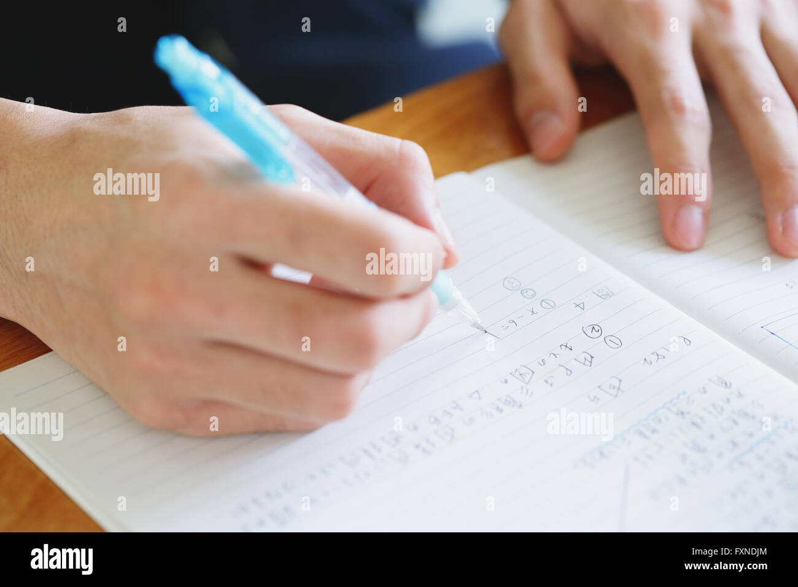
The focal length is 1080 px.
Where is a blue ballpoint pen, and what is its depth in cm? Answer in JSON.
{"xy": [270, 140], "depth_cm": 31.7}
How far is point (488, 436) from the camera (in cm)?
36.2
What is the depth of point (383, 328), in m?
0.333
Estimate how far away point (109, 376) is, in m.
0.365
